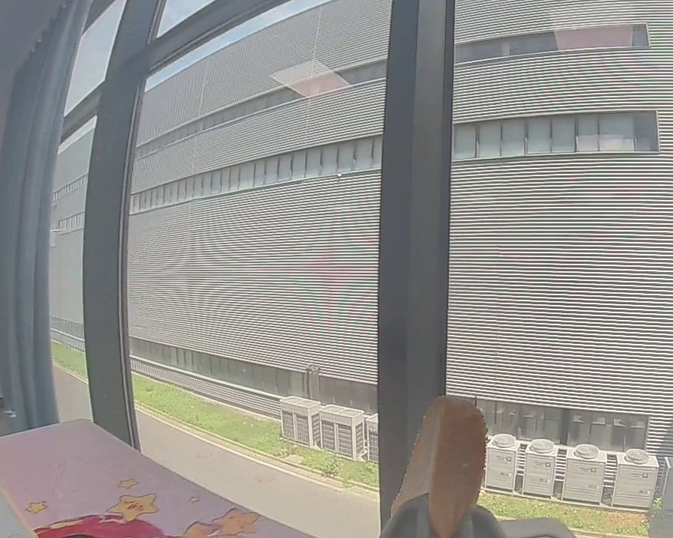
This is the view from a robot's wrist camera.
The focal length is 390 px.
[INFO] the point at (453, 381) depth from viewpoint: 74.6cm
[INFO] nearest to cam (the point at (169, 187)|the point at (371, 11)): the point at (371, 11)
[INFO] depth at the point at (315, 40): 101.1cm
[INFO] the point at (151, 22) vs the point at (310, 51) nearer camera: the point at (310, 51)
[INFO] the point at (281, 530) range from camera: 46.6cm
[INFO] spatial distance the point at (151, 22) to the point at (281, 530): 206.3cm
